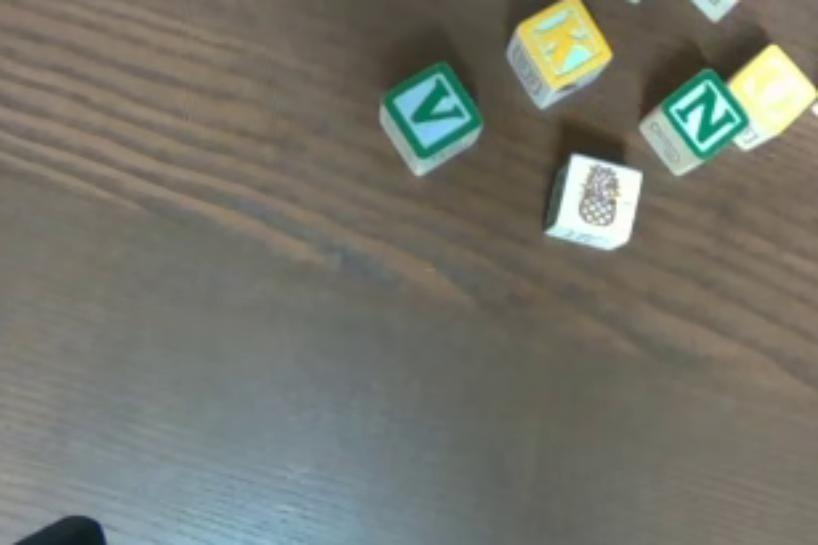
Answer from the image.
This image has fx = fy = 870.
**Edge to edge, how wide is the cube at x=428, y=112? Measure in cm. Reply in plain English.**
The cube at x=428, y=112: about 3.7 centimetres.

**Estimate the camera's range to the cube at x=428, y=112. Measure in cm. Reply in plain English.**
Roughly 33.6 centimetres from the viewpoint.

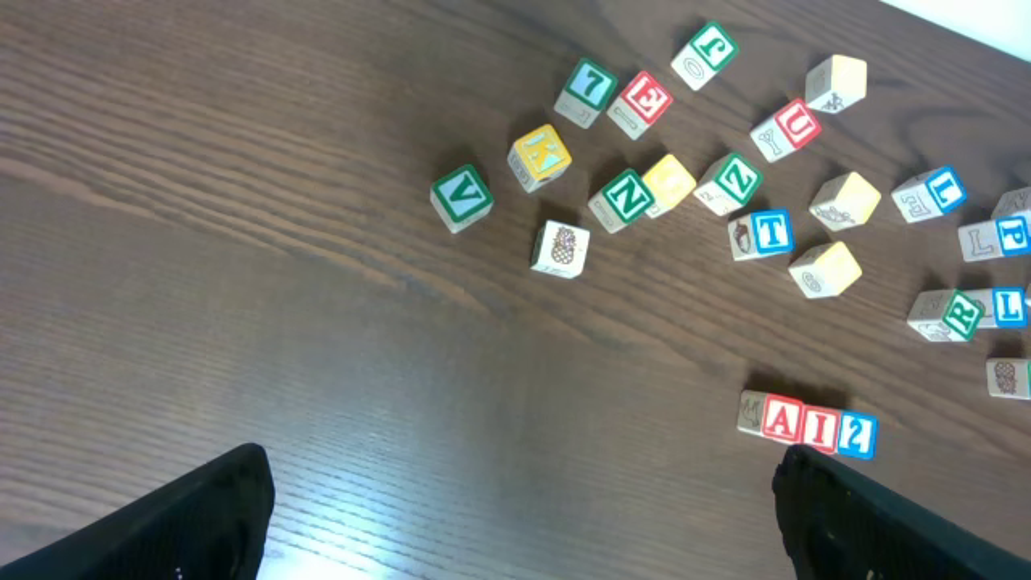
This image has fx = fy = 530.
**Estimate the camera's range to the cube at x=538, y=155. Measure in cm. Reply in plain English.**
Roughly 34.7 centimetres from the viewpoint.

